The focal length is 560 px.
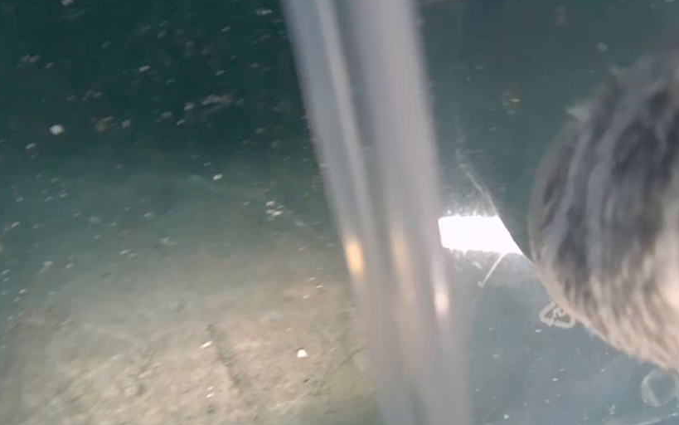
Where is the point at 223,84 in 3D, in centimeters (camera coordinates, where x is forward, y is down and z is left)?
(16.4, -3.2, 2.9)

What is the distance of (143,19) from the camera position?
6.20 inches

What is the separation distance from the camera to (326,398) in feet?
0.64

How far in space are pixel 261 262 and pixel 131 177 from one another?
0.135 ft

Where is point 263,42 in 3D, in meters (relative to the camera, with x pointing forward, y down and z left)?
(0.163, -0.043, 0.019)

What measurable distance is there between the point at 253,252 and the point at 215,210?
0.02 meters

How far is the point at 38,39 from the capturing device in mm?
155

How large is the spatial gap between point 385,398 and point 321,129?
0.10 m

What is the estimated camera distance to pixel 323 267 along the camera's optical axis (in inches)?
7.18

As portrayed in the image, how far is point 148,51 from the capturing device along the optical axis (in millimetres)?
160

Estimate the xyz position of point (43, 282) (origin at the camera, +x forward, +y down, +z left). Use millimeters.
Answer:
(169, 18, 75)

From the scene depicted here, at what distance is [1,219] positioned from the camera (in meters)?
0.16

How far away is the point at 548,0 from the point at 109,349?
6.45 inches

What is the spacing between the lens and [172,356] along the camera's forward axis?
0.18 m

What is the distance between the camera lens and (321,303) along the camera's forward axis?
18.5 centimetres

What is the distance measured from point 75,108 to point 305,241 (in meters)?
0.07

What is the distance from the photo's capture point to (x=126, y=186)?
0.17 metres
